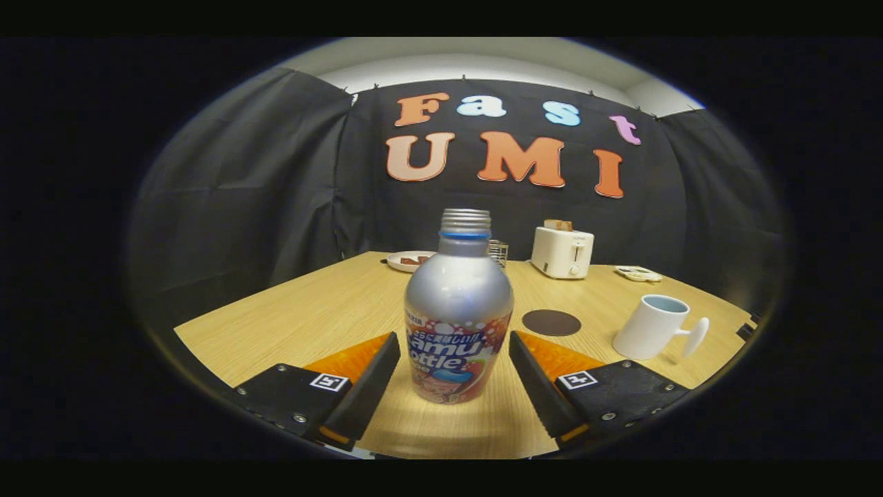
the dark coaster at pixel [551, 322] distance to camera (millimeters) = 309
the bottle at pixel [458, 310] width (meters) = 0.06
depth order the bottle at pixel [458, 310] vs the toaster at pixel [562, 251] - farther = toaster
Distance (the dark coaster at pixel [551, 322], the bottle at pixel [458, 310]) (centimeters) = 26
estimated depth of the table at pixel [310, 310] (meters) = 0.31
